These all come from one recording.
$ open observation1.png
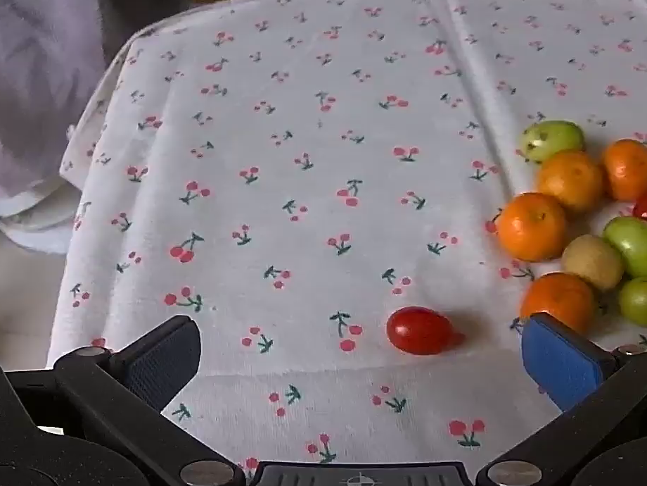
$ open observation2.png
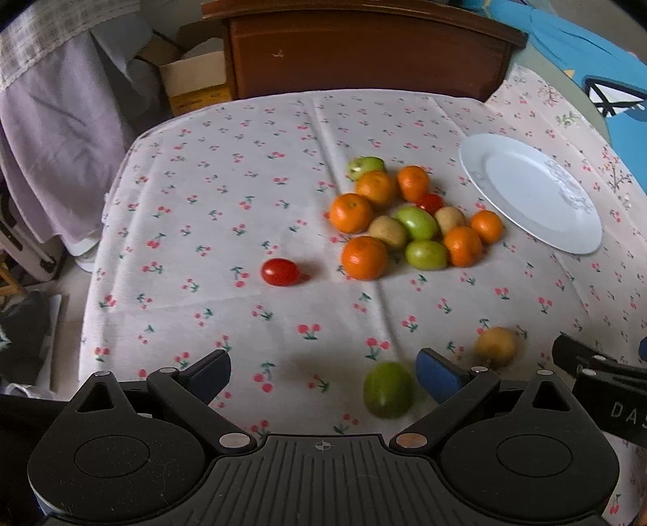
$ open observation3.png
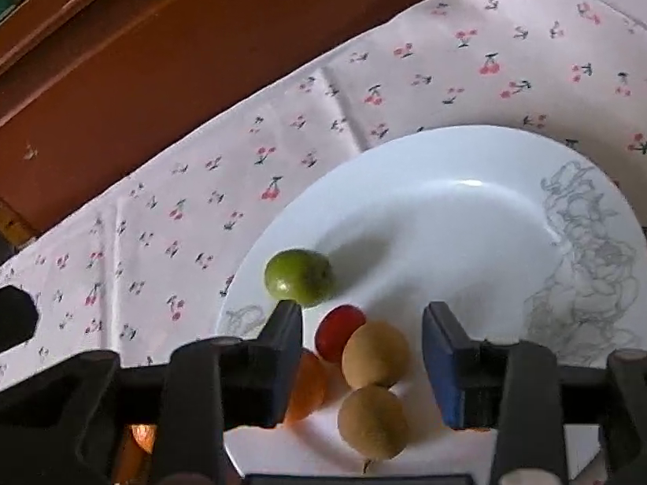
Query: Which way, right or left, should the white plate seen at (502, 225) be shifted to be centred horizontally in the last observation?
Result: Left.
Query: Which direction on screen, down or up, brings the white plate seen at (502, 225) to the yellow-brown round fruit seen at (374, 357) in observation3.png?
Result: Down.
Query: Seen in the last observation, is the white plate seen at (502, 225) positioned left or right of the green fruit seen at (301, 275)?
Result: Right.
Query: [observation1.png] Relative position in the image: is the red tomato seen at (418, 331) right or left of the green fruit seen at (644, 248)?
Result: Left.
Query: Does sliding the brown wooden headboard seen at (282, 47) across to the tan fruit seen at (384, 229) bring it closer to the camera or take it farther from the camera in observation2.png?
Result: Closer.
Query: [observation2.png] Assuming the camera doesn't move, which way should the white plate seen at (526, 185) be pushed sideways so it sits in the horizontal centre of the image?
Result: Left.
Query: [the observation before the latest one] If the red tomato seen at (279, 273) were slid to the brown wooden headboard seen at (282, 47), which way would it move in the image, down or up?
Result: Up.
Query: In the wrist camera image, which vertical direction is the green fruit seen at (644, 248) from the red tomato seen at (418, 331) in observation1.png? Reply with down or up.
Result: Up.
